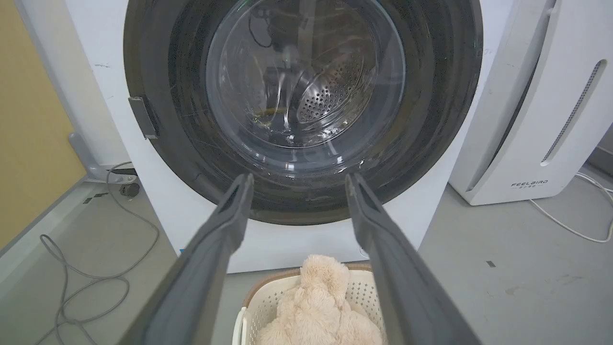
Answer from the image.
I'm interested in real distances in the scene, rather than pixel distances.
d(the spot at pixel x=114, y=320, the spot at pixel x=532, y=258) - 112.6 centimeters
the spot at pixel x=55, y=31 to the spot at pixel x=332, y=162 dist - 96.6 centimeters
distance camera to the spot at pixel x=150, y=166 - 40.4 centimeters
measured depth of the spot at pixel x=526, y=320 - 50.7 centimeters
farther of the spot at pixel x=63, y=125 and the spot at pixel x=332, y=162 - The spot at pixel x=63, y=125
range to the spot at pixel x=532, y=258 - 64.0 centimeters
